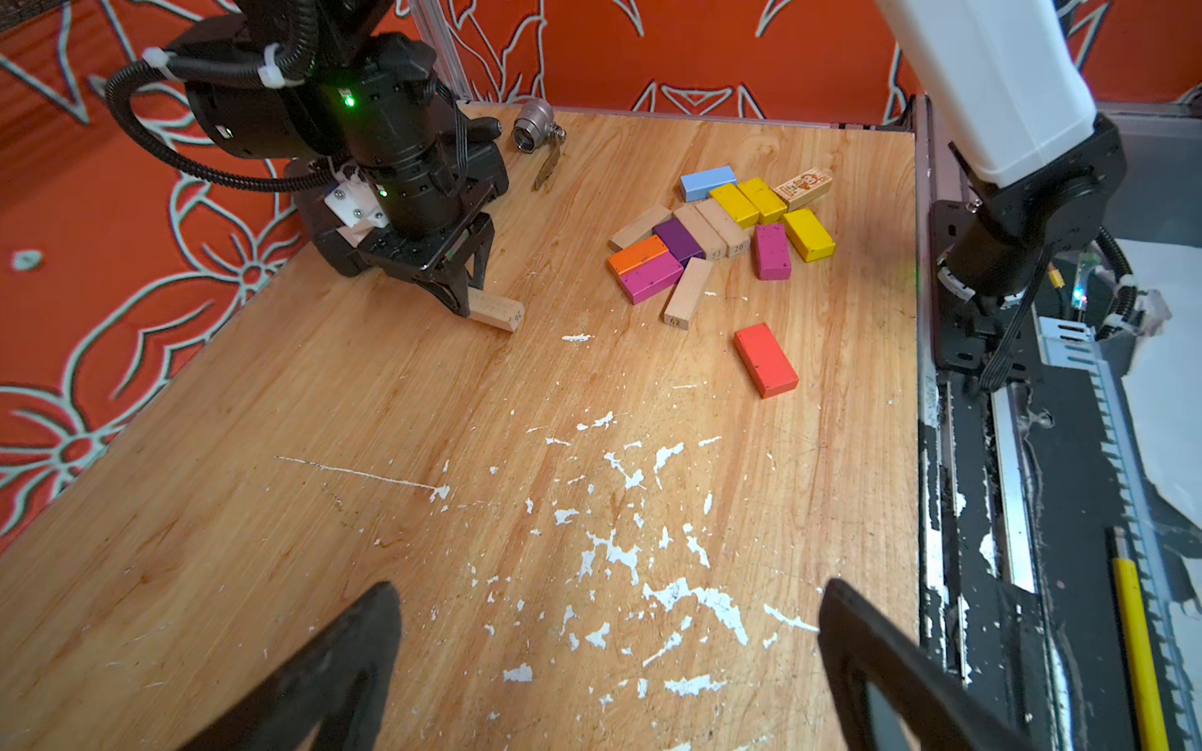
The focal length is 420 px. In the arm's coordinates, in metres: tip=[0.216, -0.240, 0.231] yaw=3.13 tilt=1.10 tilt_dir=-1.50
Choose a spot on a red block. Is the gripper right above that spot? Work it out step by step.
Red block: at (765, 361)
Spot straight below the gripper: (660, 657)
Gap right in the image ≈ 0.104 m
Gap up in the image ≈ 0.195 m
Image right, in the arm's axes = (cos(yaw), sin(yaw)) = (cos(3.13), sin(3.13)) = (-1.000, 0.012)
Image up, in the arm's axes = (-sin(yaw), cos(yaw)) = (-0.012, -1.000)
Move = gap right · image right + gap up · image up = 0.104 · (-1.000, 0.012) + 0.195 · (-0.012, -1.000) = (-0.106, -0.194) m
Goal = tip + move = (0.216, -0.240) + (-0.106, -0.194) = (0.110, -0.434) m
Distance to move = √((-0.106)² + (-0.194)²) = 0.221 m
Lined up (within 0.02 m)? 0.221 ≥ 0.02, so no
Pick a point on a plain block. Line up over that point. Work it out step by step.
Plain block: at (690, 288)
Spot straight below the gripper: (660, 657)
Gap right in the image ≈ 0.051 m
Gap up in the image ≈ 0.284 m
Image right, in the arm's axes = (cos(yaw), sin(yaw)) = (cos(3.13), sin(3.13)) = (-1.000, 0.012)
Image up, in the arm's axes = (-sin(yaw), cos(yaw)) = (-0.012, -1.000)
Move = gap right · image right + gap up · image up = 0.051 · (-1.000, 0.012) + 0.284 · (-0.012, -1.000) = (-0.054, -0.283) m
Goal = tip + move = (0.216, -0.240) + (-0.054, -0.283) = (0.162, -0.523) m
Distance to move = √((-0.054)² + (-0.283)²) = 0.288 m
Lined up before the move (within 0.02 m)? 0.288 ≥ 0.02, so no
